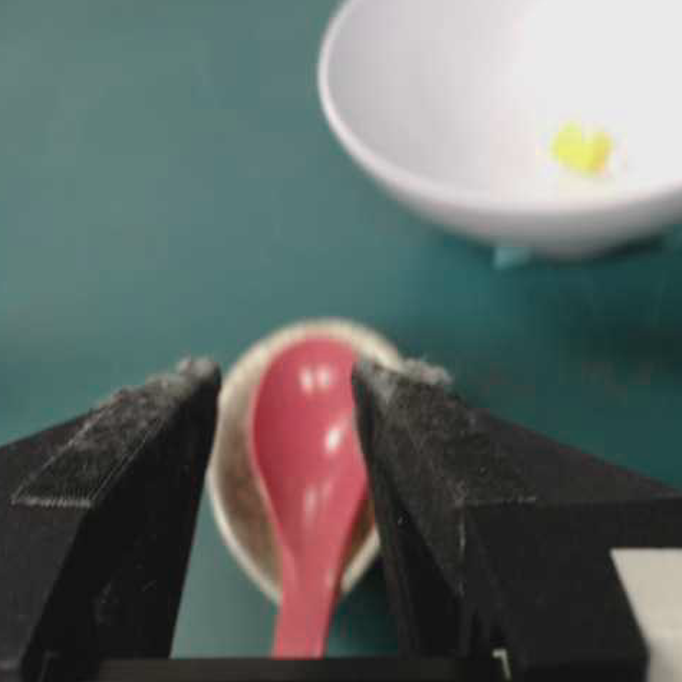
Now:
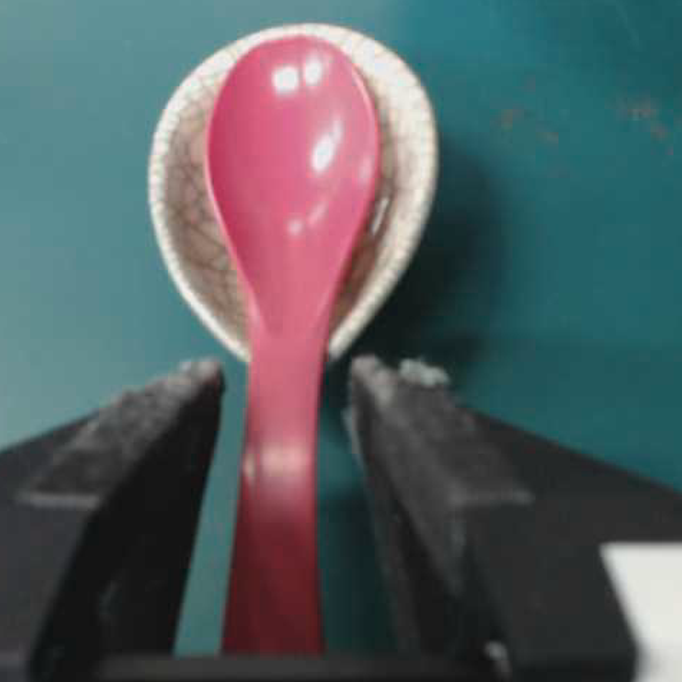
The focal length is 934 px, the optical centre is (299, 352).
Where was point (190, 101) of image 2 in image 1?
[239, 384]
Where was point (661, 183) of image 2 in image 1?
[612, 435]
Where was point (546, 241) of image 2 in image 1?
hidden
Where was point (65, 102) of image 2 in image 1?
[153, 368]
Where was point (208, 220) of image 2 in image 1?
[252, 477]
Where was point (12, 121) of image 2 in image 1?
[113, 384]
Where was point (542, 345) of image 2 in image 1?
hidden
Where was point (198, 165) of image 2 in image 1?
[245, 434]
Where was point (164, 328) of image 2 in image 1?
[222, 558]
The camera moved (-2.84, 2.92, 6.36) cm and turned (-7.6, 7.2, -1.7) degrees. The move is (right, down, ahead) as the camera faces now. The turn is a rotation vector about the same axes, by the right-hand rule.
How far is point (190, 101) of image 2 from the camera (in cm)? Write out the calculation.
In image 1: (239, 384)
Lens distortion: small
With the camera's turn undone = (239, 384) rotated by (7.6, -7.2, 1.7) degrees = (120, 256)
Parallax in y = 256 - 101 = 155 px
Pixels from centre = 256 - 352 = -96 px
Depth = (focal length * move down - pixels from centre * move ahead) / parallax = (934 * 2.92 - (-96) * 6.36) / 155 = (2727.28 - (-610.56)) / 155 = 3337.84 / 155 = 21.5 cm
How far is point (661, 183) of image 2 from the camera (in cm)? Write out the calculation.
In image 1: (612, 435)
Lens distortion: small
With the camera's turn undone = (612, 435) rotated by (7.6, -7.2, 1.7) degrees = (484, 317)
Parallax in x = 484 - 661 = -177 px
Pixels from centre = 484 - 299 = 185 px
Depth = (focal length * move right - pixels from centre * move ahead) / parallax = (934 * (-2.84) - 185 * 6.36) / (-177) = (-2652.56 - 1176.6) / (-177) = -3829.16 / (-177) = 21.6 cm
